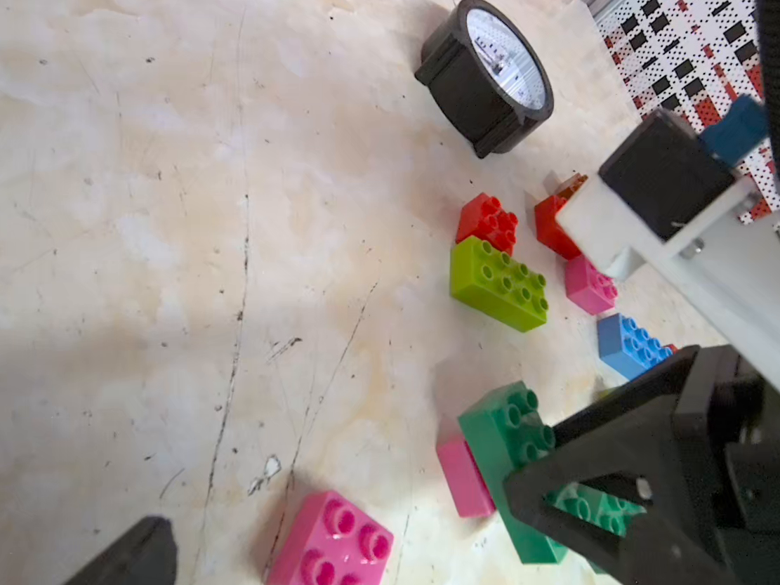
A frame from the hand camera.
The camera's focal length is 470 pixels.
Q1. Taking the red block located at column 484, row 222 as zero, is the gripper's sideways error toward the camera's right or left?
A1. left

Q2. Under the convention that brightness falls off with distance from the lens in a depth image, which object shows up more dimly, the pink brick located at column 326, row 576 or the red block located at column 484, row 222?
A2. the red block

Q3. Which word wrongly describes where the red block located at column 484, row 222 is relative to the pink brick located at column 326, row 576, right or left?
A3. left

Q4. Someone says the red block located at column 484, row 222 is farther from the camera than the pink brick located at column 326, row 576. Are they right?
A4. yes

